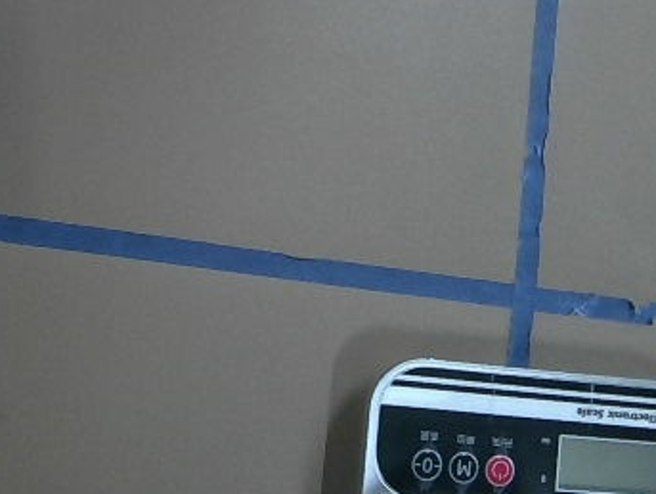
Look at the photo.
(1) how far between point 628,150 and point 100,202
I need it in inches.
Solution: 8.8 inches
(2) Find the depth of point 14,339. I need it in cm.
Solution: 32.1 centimeters
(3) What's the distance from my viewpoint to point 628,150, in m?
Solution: 0.390 meters
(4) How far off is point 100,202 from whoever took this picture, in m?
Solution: 0.330 meters
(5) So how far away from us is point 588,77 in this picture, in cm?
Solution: 38.6 centimeters
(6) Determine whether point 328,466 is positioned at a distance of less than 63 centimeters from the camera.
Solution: yes
